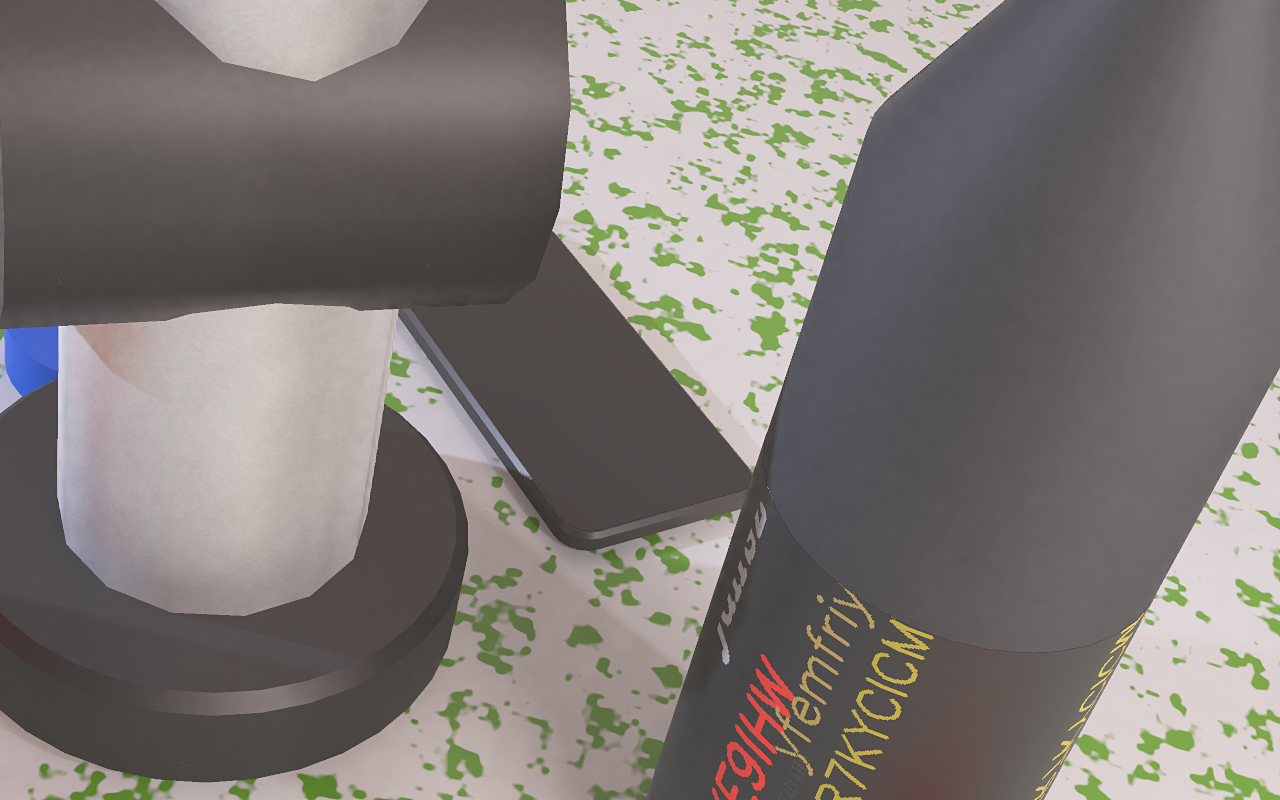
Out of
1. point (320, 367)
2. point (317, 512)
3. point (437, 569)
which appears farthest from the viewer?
point (437, 569)

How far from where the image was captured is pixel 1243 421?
1.133ft

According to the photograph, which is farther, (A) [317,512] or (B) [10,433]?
(B) [10,433]

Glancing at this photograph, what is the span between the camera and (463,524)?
1.760ft

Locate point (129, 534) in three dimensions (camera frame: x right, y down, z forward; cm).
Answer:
(-12.9, 3.4, 47.4)

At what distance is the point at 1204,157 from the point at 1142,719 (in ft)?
1.01

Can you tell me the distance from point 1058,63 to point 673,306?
38.2cm

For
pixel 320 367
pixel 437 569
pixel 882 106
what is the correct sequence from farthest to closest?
1. pixel 437 569
2. pixel 320 367
3. pixel 882 106

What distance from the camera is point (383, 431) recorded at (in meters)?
0.56

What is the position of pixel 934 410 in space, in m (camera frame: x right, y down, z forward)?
(0.053, 0.002, 0.337)

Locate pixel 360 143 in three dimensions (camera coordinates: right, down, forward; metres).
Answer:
(-0.059, -0.054, 0.393)

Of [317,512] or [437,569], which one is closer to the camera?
[317,512]

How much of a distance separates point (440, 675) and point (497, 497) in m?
0.08

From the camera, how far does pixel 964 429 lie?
33.6cm

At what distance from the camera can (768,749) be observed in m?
0.40

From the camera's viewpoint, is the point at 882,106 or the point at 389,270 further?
the point at 389,270

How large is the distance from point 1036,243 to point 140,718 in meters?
0.27

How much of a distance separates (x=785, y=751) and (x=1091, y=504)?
97mm

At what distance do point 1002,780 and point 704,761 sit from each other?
6.9 centimetres

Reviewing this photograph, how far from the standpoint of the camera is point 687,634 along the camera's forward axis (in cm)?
56.7

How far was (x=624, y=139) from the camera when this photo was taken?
2.533 ft

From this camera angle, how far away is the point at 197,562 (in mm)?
476

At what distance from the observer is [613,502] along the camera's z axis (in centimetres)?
59.2
